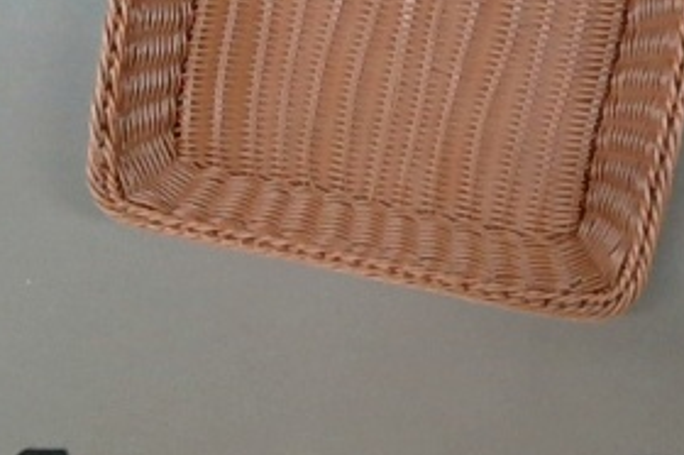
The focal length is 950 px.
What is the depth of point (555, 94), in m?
0.614
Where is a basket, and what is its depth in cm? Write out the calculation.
Position in the image: (384, 67)
Opposite edges: (110, 9), (679, 128)
Size in pixels = √((679 − 110)² + (128 − 9)²) = 581 px
Actual size ≈ 34.3 cm
Depth = focal length × actual size ÷ size in pixels = 950 × 34.3 ÷ 581 = 56.1 cm
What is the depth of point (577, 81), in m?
0.612
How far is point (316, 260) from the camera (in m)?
0.579
